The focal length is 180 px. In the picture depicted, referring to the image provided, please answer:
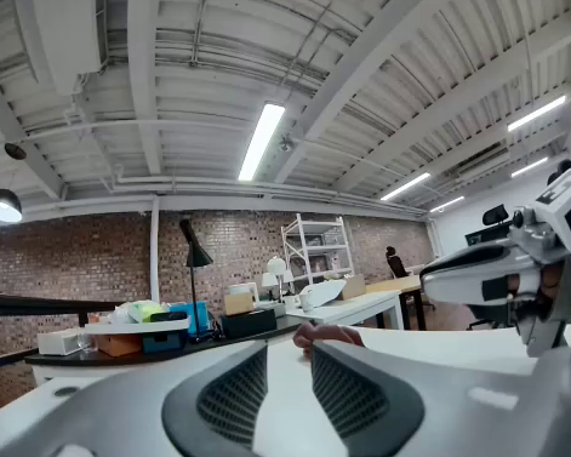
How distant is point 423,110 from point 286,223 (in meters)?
2.962

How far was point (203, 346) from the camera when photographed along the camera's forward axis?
1.724 ft

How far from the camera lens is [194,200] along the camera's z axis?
113.40 inches

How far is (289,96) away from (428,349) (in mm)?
2466

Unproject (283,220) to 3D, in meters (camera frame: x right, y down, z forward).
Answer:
(-0.045, -0.163, 3.474)

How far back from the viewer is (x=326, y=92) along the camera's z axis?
179.6 cm

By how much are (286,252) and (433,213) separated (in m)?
5.243

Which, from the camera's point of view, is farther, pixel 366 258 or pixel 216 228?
pixel 366 258

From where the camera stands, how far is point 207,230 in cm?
281.4

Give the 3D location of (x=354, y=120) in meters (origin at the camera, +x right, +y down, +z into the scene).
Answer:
(0.975, -1.571, 2.401)

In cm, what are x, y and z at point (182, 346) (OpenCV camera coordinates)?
(-36.7, 40.4, 51.6)

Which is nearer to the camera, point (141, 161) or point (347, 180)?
point (141, 161)

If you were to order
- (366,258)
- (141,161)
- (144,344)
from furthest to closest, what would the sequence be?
(366,258) > (141,161) > (144,344)

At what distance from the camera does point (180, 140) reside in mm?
2207

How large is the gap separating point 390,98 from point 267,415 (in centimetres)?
307.2

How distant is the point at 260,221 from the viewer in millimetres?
3266

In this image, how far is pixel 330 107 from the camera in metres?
1.841

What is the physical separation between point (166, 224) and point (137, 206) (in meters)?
0.563

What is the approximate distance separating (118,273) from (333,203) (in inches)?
168.42

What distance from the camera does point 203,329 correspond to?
2.530 feet

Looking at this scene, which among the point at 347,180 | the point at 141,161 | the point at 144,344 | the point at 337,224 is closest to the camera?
the point at 144,344

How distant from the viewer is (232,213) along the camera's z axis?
3.099m

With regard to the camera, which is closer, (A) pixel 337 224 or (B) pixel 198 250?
(B) pixel 198 250
